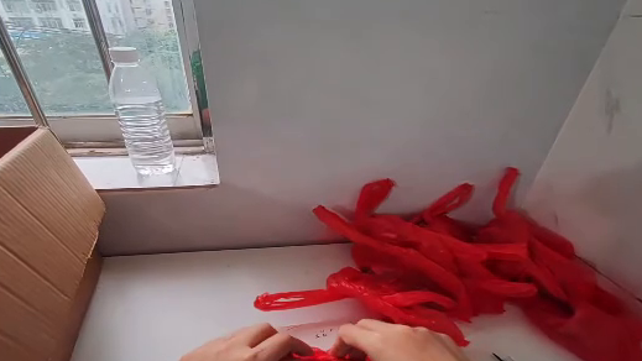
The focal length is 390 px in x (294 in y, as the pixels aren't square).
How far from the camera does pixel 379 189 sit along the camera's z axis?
626 millimetres

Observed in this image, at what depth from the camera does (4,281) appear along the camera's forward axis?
0.276 m

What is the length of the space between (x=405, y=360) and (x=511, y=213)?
434 mm

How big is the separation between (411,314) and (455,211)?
1.062 feet

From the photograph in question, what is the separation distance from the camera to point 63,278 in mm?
345

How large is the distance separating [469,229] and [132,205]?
56.0 centimetres

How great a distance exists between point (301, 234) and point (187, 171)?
9.13 inches

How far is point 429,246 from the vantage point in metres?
0.519

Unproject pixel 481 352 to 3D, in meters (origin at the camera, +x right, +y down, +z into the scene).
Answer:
(0.191, 0.272, 0.451)

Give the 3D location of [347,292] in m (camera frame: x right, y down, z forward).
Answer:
(0.033, 0.184, 0.471)

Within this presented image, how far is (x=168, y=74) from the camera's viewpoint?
2.323 ft

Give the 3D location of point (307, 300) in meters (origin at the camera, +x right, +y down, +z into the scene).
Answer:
(-0.018, 0.201, 0.476)

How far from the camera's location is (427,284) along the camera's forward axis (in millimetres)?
540

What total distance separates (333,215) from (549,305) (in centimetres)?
32.3

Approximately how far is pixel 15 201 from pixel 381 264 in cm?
44.6

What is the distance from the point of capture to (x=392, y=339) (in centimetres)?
28.6

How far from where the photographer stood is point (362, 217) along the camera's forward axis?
0.609 metres

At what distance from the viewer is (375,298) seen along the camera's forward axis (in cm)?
44.3
